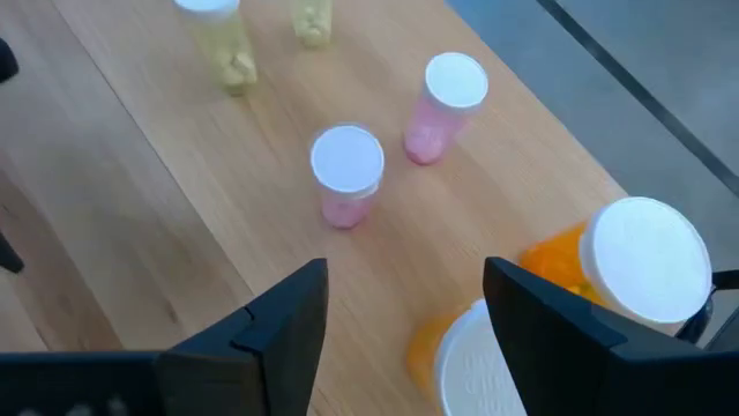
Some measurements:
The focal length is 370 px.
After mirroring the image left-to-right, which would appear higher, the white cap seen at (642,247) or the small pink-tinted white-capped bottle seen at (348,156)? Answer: The small pink-tinted white-capped bottle.
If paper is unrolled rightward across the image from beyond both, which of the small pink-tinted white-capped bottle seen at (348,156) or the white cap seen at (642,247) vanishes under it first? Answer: The small pink-tinted white-capped bottle.
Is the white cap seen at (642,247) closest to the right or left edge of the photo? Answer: Right.
